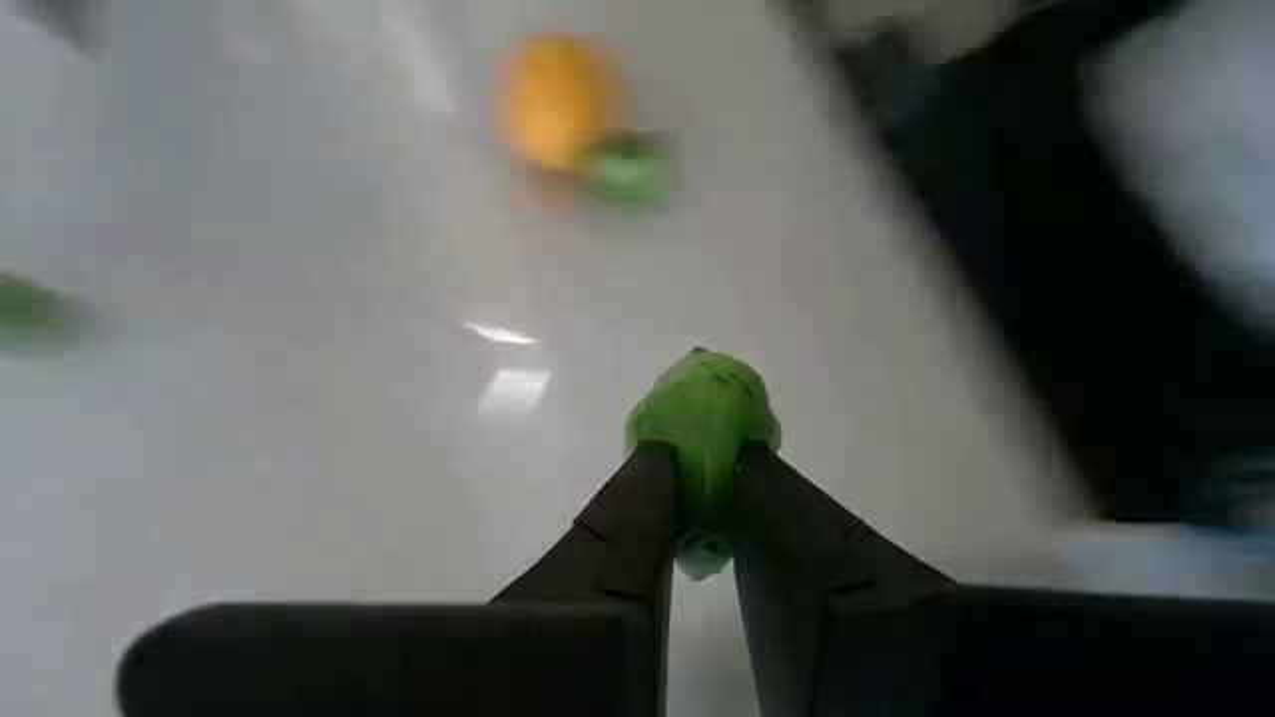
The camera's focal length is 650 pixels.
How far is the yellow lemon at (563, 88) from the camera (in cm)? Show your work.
Actual size ≈ 6.2 cm
Opposite edges: (528, 159), (586, 43)
Size in the image = sqrt((586 - 528)^2 + (159 - 43)^2) = 130 px
Depth = focal length * actual size / size in the image = 650 * 6.2 / 130 = 31.0 cm
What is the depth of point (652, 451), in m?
0.101
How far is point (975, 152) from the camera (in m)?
0.352
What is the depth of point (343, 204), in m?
0.331
